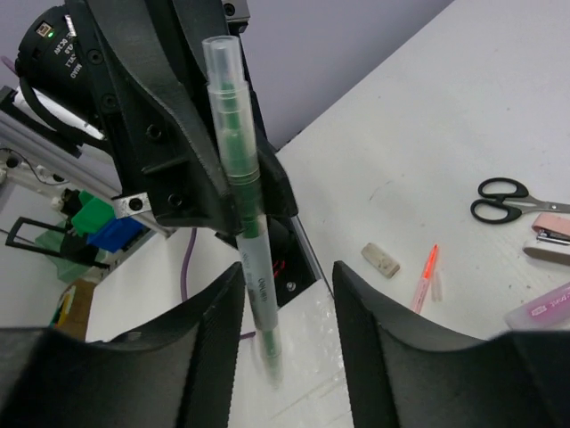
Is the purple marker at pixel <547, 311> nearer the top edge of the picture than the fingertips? No
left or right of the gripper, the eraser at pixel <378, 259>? Right
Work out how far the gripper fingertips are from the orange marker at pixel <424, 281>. 11.7 inches
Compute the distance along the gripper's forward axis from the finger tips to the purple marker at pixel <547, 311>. 2.0 inches
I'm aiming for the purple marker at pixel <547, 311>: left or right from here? Right
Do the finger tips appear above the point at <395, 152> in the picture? No
